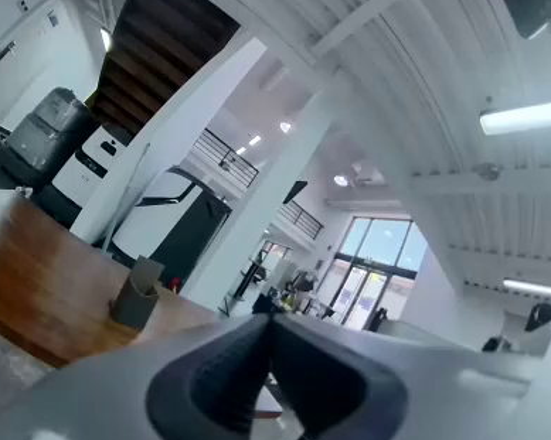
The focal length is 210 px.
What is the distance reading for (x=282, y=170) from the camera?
58.39 inches

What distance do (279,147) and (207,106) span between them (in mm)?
1348

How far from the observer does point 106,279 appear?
541 millimetres

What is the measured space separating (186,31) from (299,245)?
21.627 feet

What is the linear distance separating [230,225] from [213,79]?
1189 millimetres

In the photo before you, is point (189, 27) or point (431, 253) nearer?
point (189, 27)

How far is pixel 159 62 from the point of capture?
1.842 m

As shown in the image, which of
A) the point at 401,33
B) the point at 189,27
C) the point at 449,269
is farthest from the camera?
the point at 449,269

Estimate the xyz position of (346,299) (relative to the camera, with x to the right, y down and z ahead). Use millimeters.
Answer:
(2403, 2693, 6911)

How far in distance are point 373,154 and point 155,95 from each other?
268.1 cm

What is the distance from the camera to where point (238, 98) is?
6.128 m

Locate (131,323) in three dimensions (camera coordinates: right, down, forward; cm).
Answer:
(-35.6, 26.3, 44.2)

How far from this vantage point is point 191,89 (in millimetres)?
1319

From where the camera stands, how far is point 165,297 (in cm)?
73.6

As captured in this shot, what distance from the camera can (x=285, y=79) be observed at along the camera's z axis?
218.29 inches

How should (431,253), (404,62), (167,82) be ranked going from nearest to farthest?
(404,62) → (167,82) → (431,253)

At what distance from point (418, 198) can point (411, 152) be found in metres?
0.765

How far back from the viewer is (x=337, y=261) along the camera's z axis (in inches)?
308.10

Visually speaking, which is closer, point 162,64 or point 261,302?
point 261,302

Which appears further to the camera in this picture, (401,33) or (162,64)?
(162,64)

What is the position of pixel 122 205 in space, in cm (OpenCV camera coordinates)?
(-99.4, -8.5, 120.1)

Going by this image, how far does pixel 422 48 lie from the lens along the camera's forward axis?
1.151m

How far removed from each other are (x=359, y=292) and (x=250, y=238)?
21.606 ft
